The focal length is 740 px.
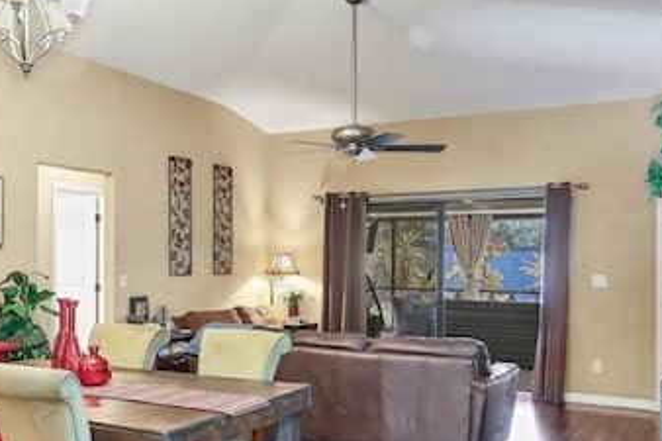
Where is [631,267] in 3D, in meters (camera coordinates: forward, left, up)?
(7.51, -2.79, -0.46)

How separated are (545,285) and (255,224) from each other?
10.7 feet

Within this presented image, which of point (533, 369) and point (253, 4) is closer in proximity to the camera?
point (253, 4)

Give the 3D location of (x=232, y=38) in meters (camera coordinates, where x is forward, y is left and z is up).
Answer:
(6.40, 0.86, 1.56)

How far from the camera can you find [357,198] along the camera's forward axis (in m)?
8.64

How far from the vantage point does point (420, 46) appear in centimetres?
660

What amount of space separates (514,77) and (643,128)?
1.34m

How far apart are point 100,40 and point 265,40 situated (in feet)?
4.74

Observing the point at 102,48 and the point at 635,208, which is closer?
the point at 102,48

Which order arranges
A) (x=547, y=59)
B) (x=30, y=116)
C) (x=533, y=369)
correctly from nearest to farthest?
(x=30, y=116)
(x=547, y=59)
(x=533, y=369)

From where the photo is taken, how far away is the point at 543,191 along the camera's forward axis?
7940 mm

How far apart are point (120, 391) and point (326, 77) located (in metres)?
4.71

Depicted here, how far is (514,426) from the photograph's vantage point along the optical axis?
6.43 metres

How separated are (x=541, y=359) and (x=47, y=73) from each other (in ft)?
17.6

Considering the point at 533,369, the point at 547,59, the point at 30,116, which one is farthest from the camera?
the point at 533,369

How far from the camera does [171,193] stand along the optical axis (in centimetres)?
728

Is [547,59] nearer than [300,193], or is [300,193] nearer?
[547,59]

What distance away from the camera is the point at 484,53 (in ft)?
21.9

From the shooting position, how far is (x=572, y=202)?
772 cm

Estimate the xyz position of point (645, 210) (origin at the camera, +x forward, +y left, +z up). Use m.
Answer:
(7.49, -2.89, 0.08)

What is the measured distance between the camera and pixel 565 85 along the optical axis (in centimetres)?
734

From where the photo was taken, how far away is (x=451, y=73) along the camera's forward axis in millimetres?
7179

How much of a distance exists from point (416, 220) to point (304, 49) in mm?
2710
